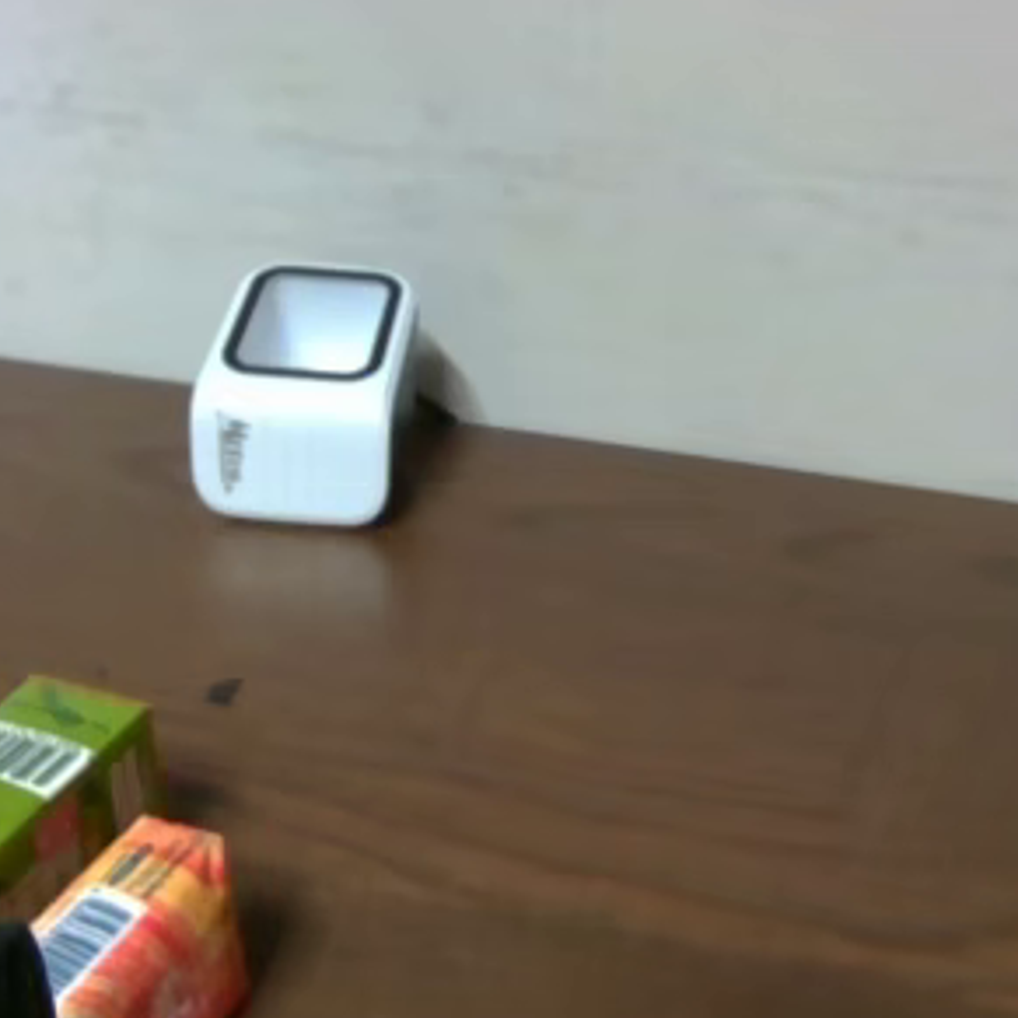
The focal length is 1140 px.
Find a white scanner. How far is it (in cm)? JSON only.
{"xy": [302, 400], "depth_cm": 48.4}
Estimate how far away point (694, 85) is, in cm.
52.4
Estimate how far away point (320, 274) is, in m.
0.541
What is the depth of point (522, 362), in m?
0.606
